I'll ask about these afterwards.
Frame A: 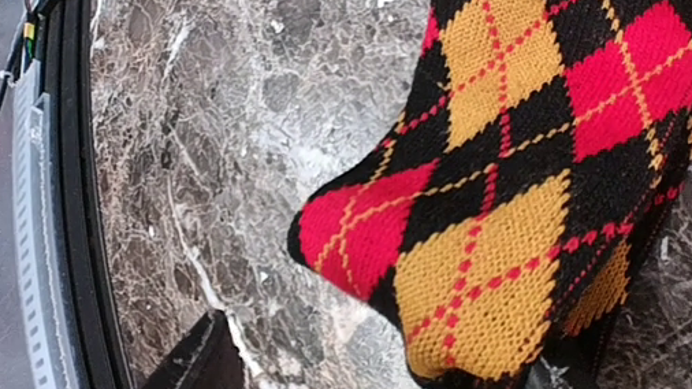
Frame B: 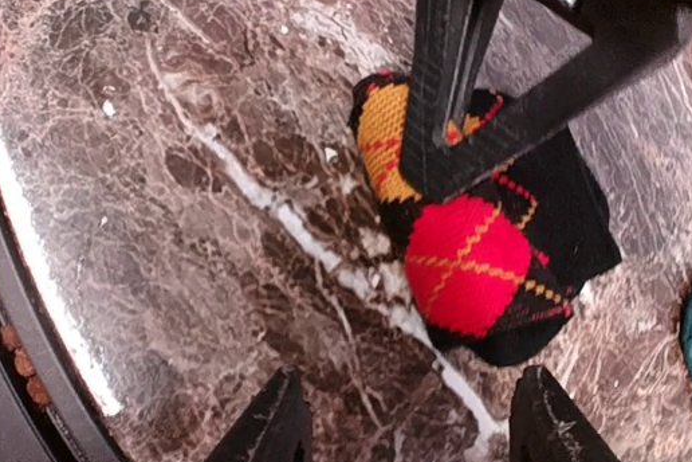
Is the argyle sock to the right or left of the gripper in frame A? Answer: right
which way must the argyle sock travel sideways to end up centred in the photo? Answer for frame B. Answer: left
